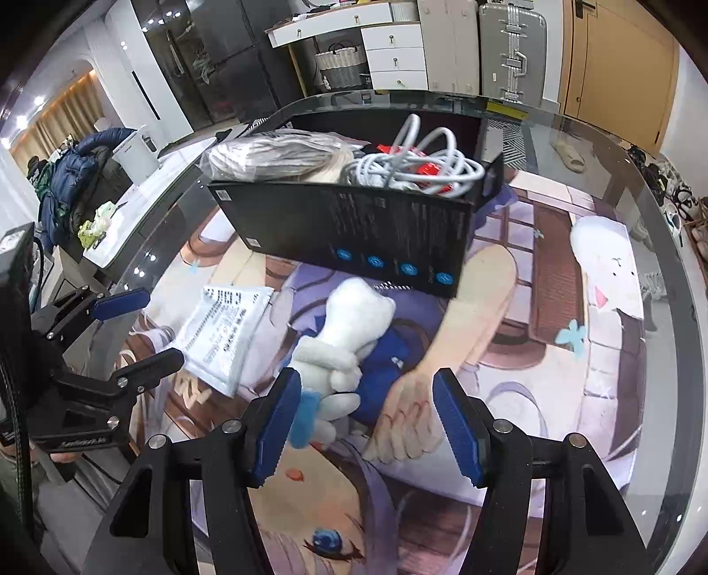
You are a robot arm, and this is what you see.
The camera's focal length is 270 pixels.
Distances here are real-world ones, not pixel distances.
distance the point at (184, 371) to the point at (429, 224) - 19.6 cm.
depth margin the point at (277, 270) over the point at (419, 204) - 8.9 cm.
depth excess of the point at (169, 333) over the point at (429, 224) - 7.3 cm.
